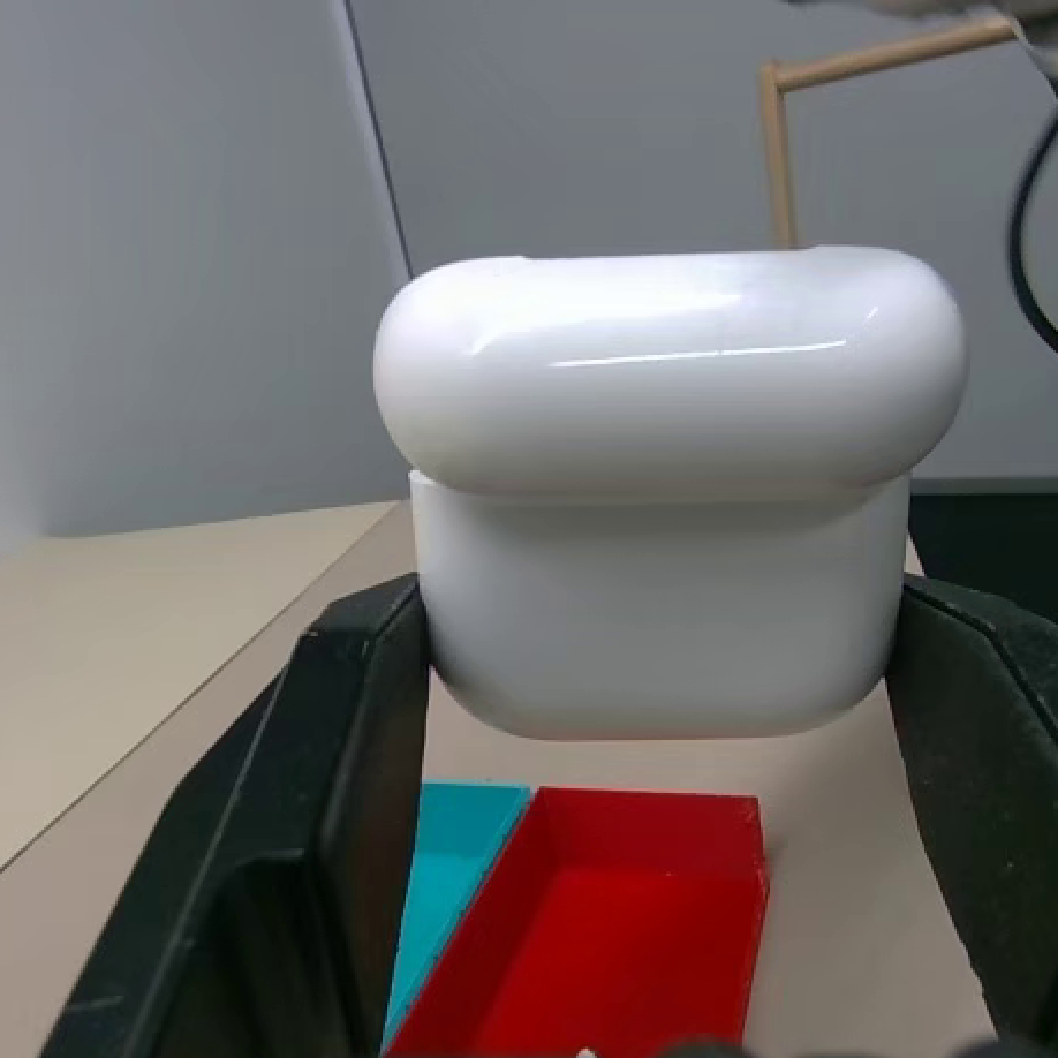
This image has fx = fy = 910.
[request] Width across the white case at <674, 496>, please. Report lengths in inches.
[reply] 1.8
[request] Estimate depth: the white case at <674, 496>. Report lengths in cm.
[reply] 7.8
